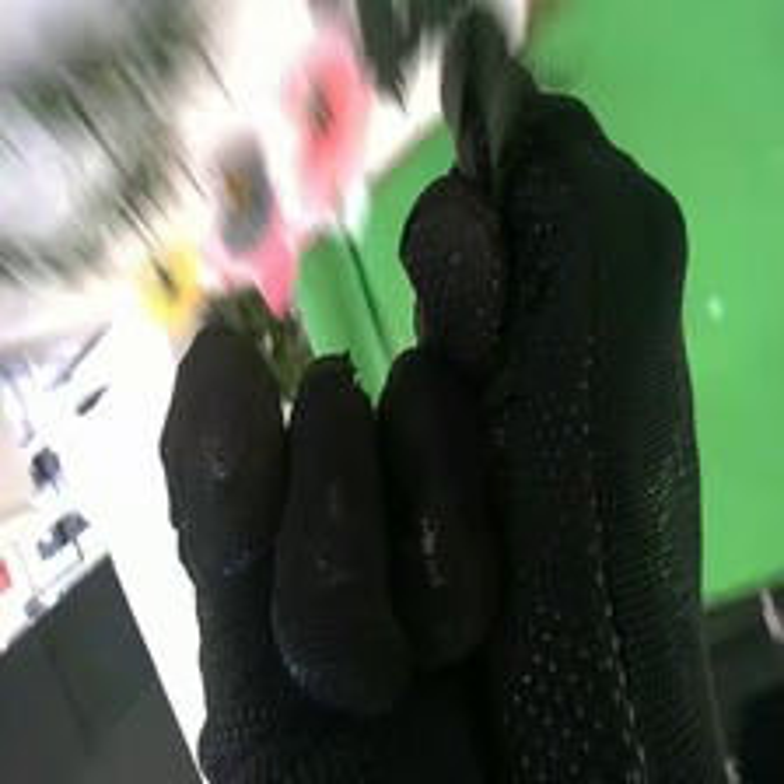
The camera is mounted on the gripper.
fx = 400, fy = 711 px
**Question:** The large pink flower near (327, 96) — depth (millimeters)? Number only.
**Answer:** 199

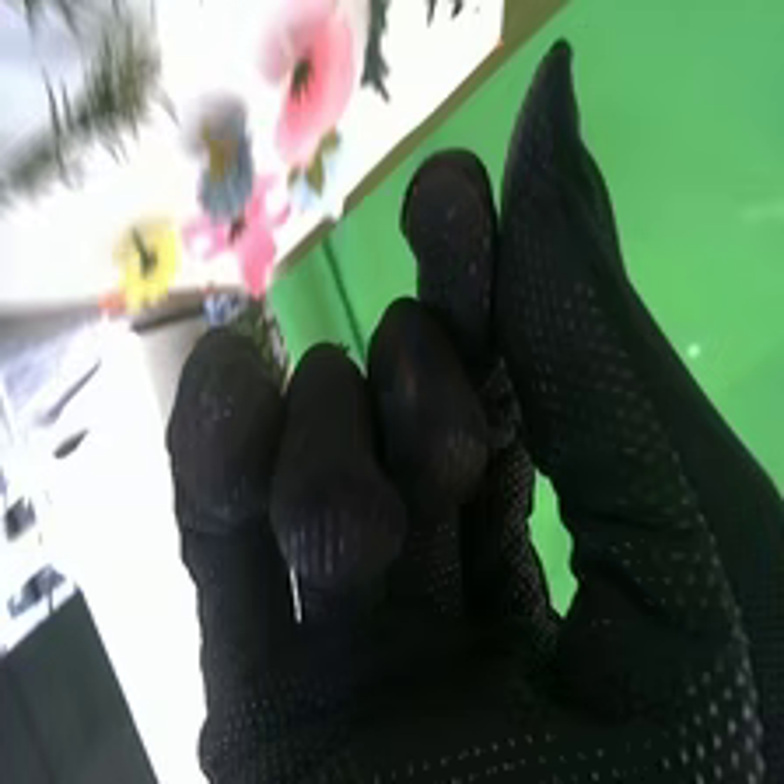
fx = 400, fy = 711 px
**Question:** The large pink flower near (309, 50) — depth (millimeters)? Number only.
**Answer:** 201

